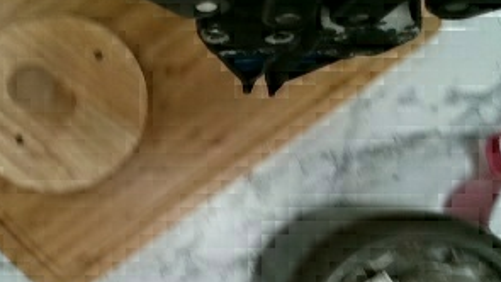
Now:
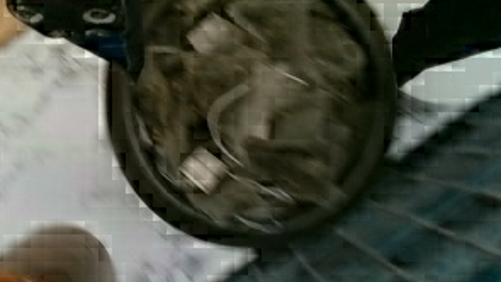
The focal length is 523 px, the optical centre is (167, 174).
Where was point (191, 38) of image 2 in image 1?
out of view
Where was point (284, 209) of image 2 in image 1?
out of view
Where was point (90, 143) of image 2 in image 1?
out of view
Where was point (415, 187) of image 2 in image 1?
out of view
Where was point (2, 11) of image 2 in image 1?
[135, 221]
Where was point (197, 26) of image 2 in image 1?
out of view
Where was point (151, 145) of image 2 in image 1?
out of view
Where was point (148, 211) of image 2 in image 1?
out of view
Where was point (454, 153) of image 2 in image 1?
out of view
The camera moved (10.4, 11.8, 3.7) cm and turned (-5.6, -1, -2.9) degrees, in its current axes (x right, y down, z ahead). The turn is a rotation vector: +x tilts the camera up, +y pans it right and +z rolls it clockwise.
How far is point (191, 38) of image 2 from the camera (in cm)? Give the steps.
Same point in image 1: out of view, so can't triangulate
Depth ~ 27.9 cm
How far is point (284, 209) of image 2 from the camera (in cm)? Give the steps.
Same point in image 1: out of view, so can't triangulate
Depth ~ 26.5 cm
